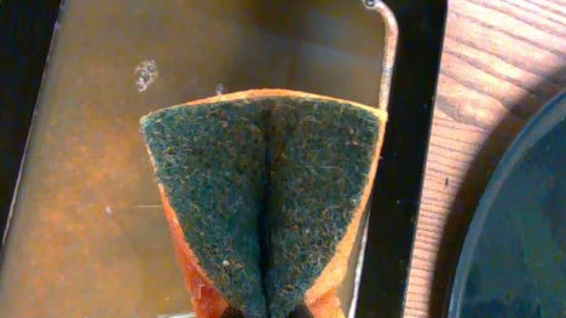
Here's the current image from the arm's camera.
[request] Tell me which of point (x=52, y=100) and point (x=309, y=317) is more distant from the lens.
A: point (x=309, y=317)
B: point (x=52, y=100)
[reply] B: point (x=52, y=100)
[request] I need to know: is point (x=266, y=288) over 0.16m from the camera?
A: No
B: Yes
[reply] A: No
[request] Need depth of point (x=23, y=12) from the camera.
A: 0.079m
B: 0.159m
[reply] B: 0.159m
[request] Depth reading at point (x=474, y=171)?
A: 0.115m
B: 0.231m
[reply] B: 0.231m
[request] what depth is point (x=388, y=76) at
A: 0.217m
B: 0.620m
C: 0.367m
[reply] A: 0.217m
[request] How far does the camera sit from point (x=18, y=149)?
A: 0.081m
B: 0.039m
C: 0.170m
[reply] C: 0.170m
